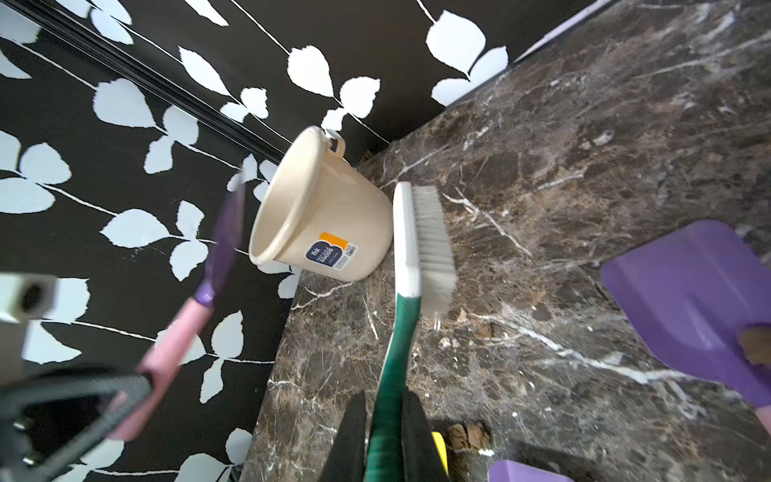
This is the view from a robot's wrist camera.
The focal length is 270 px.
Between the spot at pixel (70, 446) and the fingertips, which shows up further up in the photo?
The fingertips
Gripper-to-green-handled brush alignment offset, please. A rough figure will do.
Right by 2 cm / up by 2 cm
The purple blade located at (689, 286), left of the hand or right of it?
Right
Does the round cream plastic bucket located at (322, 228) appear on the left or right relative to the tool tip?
Left
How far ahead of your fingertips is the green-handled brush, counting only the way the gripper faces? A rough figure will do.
Roughly 4 cm
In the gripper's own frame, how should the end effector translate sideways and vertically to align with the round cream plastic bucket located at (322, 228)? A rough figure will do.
Left by 8 cm / down by 6 cm
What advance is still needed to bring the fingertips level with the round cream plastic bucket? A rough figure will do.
Roughly 28 cm
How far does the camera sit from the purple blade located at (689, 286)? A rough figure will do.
Roughly 18 cm
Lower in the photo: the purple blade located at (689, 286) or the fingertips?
The fingertips
